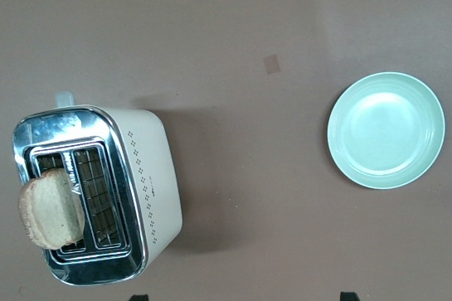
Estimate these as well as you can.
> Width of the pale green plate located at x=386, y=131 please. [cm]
Around 20.0 cm.
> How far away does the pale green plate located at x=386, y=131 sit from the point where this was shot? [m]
Around 0.563 m.
